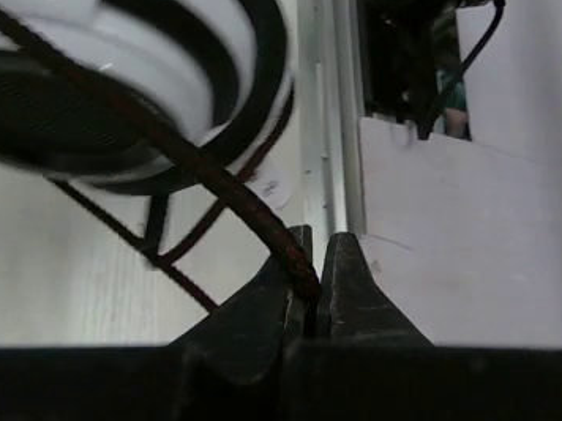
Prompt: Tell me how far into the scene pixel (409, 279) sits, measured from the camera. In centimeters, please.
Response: 43.6 cm, roughly.

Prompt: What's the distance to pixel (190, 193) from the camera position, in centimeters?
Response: 37.6 cm from the camera.

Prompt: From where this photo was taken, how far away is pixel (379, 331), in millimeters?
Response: It's 85 mm away.

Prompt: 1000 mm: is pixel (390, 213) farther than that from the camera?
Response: no

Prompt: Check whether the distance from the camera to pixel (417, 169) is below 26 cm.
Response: no

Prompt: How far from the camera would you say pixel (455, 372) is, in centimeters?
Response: Its depth is about 3.4 cm.

